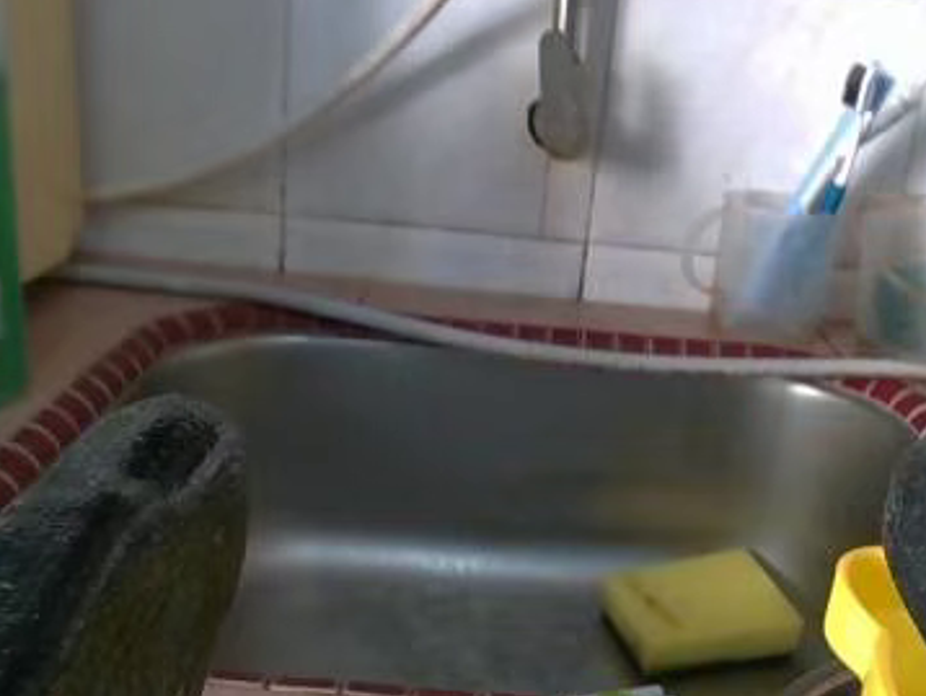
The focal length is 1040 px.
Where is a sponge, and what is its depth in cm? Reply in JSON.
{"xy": [704, 611], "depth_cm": 57.6}
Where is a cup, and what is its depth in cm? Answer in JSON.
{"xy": [772, 275], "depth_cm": 59.9}
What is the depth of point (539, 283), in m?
0.665
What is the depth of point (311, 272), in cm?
66.1
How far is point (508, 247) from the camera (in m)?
0.658
